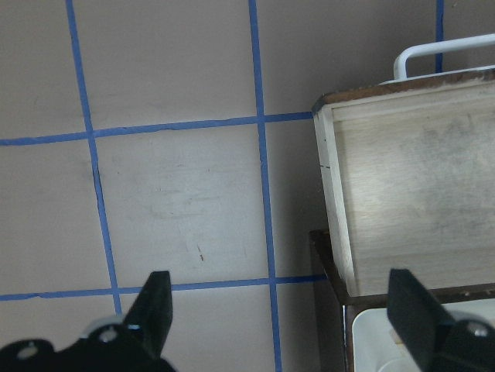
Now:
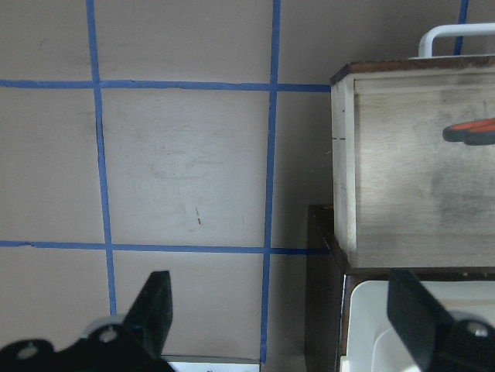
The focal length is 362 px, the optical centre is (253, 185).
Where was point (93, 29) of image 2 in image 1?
[82, 83]
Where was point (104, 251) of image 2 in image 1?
[111, 296]
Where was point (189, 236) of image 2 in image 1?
[193, 274]
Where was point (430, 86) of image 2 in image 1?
[410, 105]
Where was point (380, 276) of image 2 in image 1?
[379, 303]
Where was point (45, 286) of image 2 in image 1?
[56, 336]
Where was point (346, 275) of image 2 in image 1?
[345, 305]
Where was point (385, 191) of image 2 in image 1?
[379, 213]
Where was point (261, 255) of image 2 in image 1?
[267, 286]
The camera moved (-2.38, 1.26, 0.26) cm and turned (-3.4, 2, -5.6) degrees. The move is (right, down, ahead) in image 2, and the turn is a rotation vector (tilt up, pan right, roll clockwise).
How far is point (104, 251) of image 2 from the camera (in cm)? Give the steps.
Match in image 1: (111, 296)
Lens distortion: small
Without the rotation = (111, 296) rotated by (3.4, -2, 5.6) degrees = (89, 259)
Shift in x = 89 - 104 = -15 px
Pixels from centre = 89 - 253 = -164 px
Depth = (focal length * move right - pixels from centre * move ahead) / shift = (362 * (-2.38) - (-164) * 0.26) / (-15) = (-861.56 - (-42.64)) / (-15) = -818.92 / (-15) = 54.6 cm
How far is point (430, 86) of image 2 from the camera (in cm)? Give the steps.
Match in image 1: (410, 105)
Lens distortion: small
Without the rotation = (410, 105) rotated by (3.4, -2, 5.6) degrees = (405, 99)
Shift in x = 405 - 430 = -25 px
Pixels from centre = 405 - 253 = 152 px
Depth = (focal length * move right - pixels from centre * move ahead) / shift = (362 * (-2.38) - 152 * 0.26) / (-25) = (-861.56 - 39.52) / (-25) = -901.08 / (-25) = 36.0 cm
